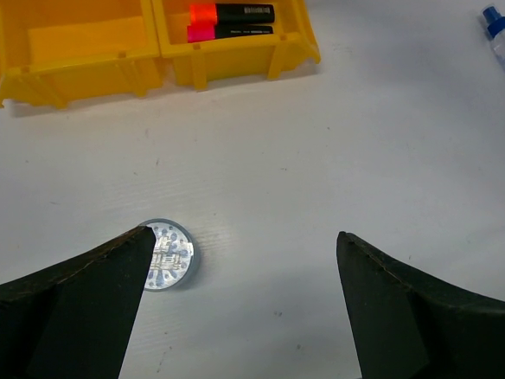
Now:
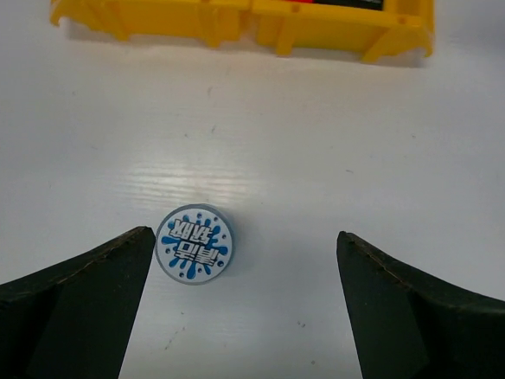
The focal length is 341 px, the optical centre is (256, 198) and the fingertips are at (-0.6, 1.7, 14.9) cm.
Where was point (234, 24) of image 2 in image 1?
[154, 72]
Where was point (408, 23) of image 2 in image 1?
[288, 38]
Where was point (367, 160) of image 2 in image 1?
[296, 156]
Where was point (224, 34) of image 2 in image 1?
[147, 83]
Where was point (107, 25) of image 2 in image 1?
[46, 98]
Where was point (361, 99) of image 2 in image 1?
[275, 109]
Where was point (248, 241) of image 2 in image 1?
[208, 247]
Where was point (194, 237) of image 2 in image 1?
[156, 248]
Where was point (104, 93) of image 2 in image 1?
[54, 155]
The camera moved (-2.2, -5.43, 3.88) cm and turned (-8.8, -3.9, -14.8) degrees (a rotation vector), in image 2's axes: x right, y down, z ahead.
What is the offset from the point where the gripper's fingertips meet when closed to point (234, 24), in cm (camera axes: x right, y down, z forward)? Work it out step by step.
Match in image 1: (154, 72)
Lens distortion: small
Corrected for the turn = (154, 72) rotated by (8.8, 3.9, 14.8) degrees = (216, -10)
Parallax in y = -10 − 24 = -34 px
Pixels from centre = -10 − 198 = -208 px
Depth = (focal length × move down − pixels from centre × move ahead) / parallax = (341 × (-5.43) − (-208) × 3.88) / (-34) = (-1851.63 − (-807.04)) / (-34) = -1044.59 / (-34) = 30.7 cm
Right of the camera ≈ -2.0 cm
Down from the camera ≈ -15.9 cm
From the fingertips = (right, down, depth) − fingertips = (-2.0, -15.9, 30.7) − (-0.6, 1.7, 14.9) = (-1.4, -17.6, 15.8) cm
Between the fingers? no
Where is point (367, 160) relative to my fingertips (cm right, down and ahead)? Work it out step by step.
Match in image 1: (296, 156)
Lens distortion: small
Corrected for the turn = (296, 156) rotated by (8.8, 3.9, 14.8) degrees = (338, 116)
Parallax in y = 116 − 160 = -44 px
Pixels from centre = 116 − 198 = -82 px
Depth = (focal length × move down − pixels from centre × move ahead) / parallax = (341 × (-5.43) − (-82) × 3.88) / (-44) = (-1851.63 − (-318.16)) / (-44) = -1533.47 / (-44) = 34.9 cm
Right of the camera = (x − centre x) × depth / focal length = (367 − 256) × 34.9 / 341 = 11.4 cm
Down from the camera = (y − centre y) × depth / focal length = (160 − 198) × 34.9 / 341 = -3.9 cm
From the fingertips = (right, down, depth) − fingertips = (11.4, -3.9, 34.9) − (-0.6, 1.7, 14.9) = (12.0, -5.6, 20.0) cm
Between the fingers? no
